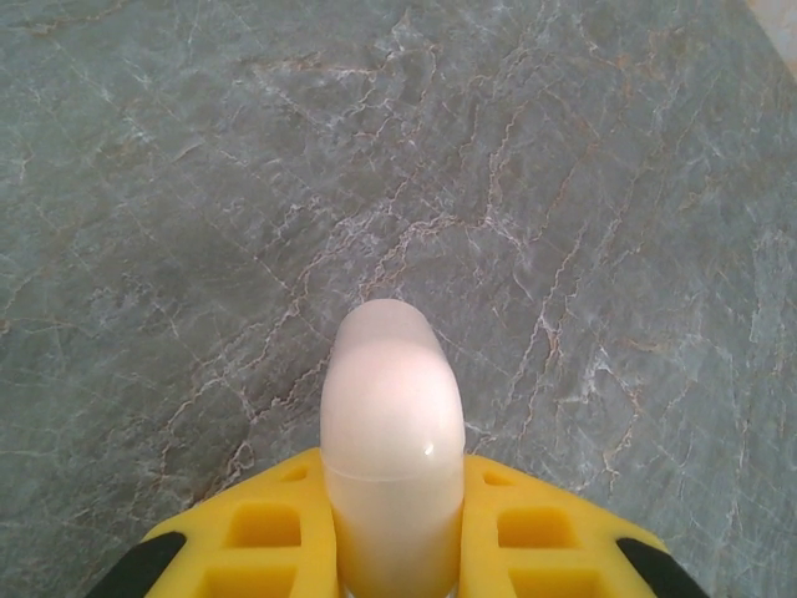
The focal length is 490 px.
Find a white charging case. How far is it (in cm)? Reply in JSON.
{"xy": [392, 411], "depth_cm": 6.5}
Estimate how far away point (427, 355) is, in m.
0.074
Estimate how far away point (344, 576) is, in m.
0.069
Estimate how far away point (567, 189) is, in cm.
21.8
